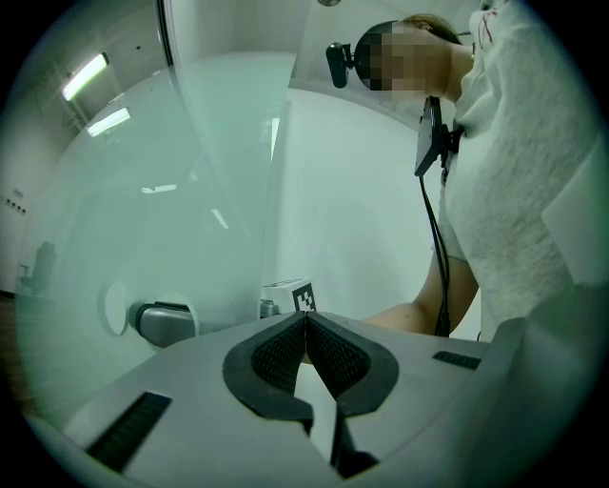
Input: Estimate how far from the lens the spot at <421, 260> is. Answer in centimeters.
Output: 48.1 cm.
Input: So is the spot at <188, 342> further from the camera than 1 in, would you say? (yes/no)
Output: Yes.
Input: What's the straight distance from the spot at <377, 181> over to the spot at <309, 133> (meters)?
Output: 0.408 m.
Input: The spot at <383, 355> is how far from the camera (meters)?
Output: 0.049 m.
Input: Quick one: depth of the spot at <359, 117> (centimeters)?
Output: 73.9 cm.
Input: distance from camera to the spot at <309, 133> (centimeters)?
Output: 62.0 cm.
